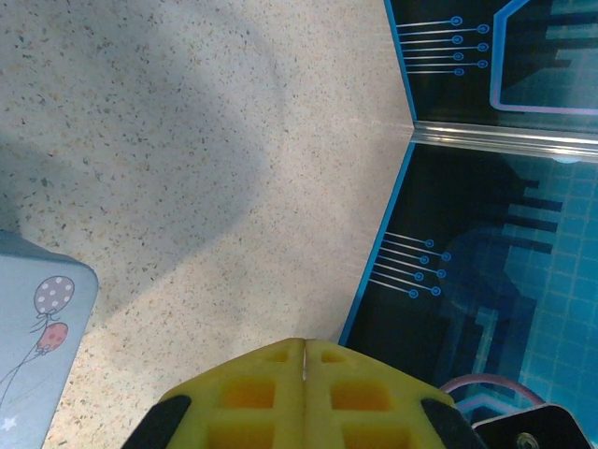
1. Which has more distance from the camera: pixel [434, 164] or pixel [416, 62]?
Pixel [434, 164].
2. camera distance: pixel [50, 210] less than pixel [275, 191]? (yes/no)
Yes.
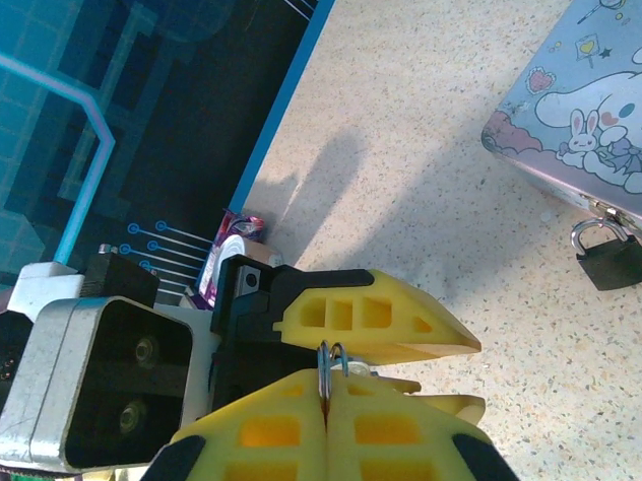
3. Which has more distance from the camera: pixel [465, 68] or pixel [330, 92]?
Pixel [330, 92].
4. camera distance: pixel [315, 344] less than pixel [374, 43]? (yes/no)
Yes.
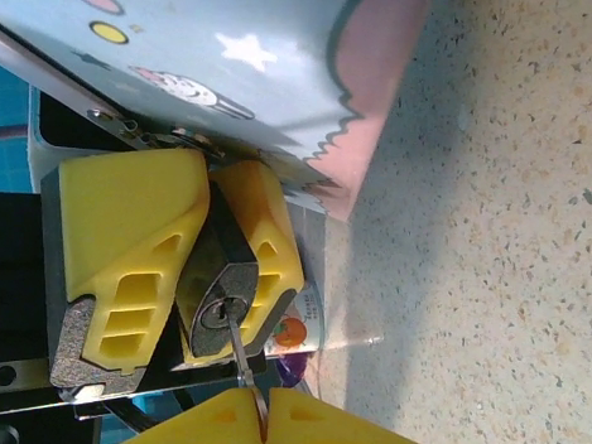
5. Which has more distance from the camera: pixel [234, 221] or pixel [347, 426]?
Pixel [234, 221].
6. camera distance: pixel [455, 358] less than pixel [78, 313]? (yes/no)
No.
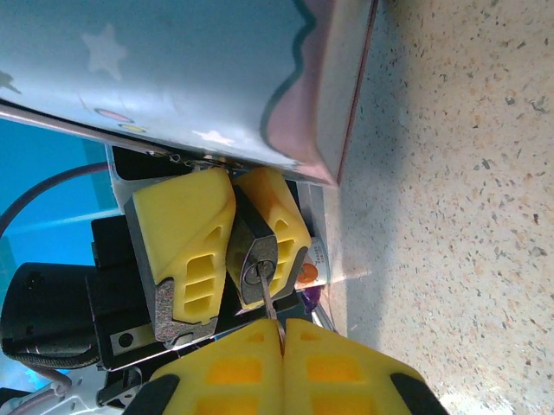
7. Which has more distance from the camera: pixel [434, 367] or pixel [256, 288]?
Pixel [434, 367].
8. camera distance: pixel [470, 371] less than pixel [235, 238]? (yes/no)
No.
